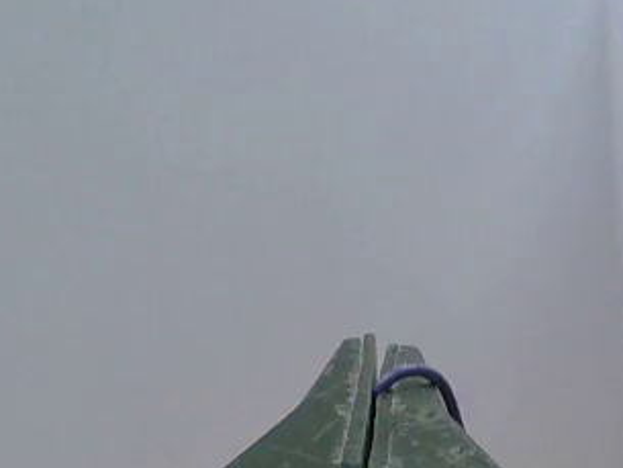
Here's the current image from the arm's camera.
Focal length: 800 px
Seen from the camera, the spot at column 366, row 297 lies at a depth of 0.799 meters.
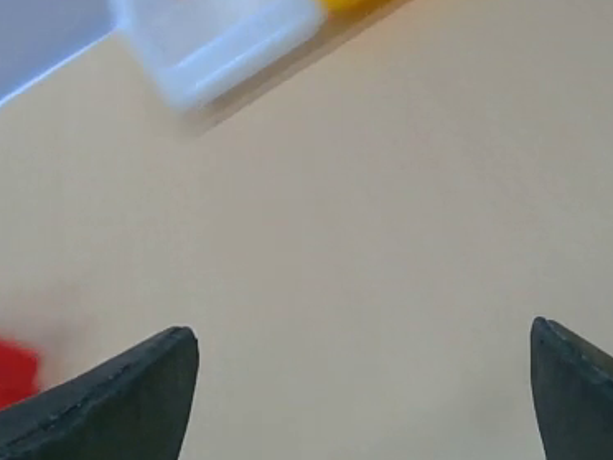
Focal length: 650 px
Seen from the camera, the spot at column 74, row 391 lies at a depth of 0.107 meters.
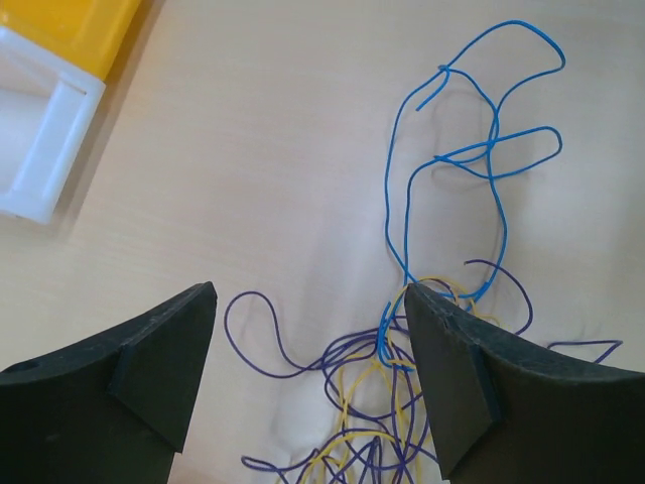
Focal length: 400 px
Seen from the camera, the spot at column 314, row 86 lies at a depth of 0.316 meters.
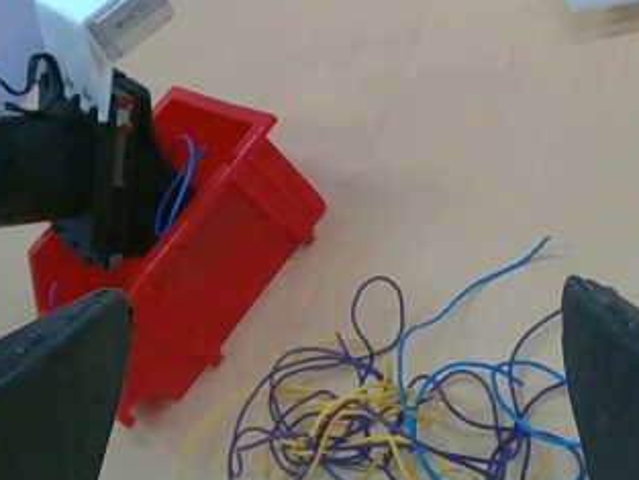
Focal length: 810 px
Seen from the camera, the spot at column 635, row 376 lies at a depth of 0.106 meters.
